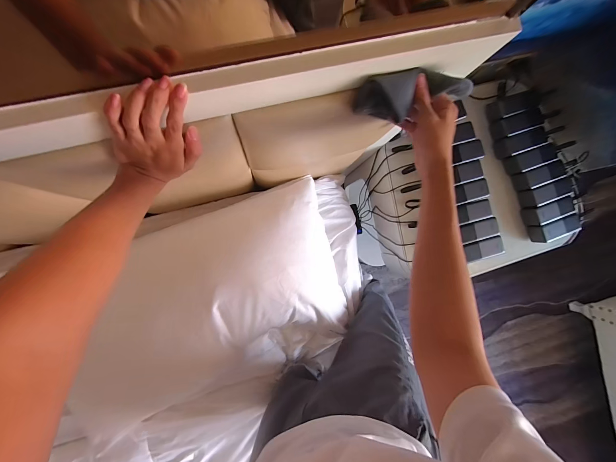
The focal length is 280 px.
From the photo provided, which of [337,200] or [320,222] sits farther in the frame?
[337,200]

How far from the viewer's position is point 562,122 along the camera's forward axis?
83.1cm

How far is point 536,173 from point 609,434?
1.331 m

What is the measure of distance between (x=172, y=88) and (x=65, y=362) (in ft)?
0.857

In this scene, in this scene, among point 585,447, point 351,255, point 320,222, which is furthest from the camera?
point 585,447

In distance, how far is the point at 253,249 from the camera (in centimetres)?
60.5

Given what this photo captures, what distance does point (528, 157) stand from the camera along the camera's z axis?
769 millimetres

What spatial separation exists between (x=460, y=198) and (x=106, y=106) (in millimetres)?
782

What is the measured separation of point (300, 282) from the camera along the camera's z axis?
0.623 m

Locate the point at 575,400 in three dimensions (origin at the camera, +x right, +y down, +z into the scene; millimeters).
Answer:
(1218, 769, 1254)

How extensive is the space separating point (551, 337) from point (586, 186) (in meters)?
0.802

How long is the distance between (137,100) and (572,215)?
1.051 meters

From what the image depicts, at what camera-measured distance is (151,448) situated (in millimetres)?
682

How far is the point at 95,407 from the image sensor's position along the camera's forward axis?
61.8 cm

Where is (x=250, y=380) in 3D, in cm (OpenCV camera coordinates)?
(-15.6, 40.4, 74.6)

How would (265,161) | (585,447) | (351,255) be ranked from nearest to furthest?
(265,161) → (351,255) → (585,447)

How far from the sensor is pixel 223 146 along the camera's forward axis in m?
0.444

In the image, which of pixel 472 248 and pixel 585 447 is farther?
pixel 585 447

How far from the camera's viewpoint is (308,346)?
80.9 cm

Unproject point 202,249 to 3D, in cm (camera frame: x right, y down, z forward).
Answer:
(-24.0, 4.2, 62.7)

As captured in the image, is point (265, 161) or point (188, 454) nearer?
point (265, 161)

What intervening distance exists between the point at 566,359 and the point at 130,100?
5.887 feet

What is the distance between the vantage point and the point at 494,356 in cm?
138.0
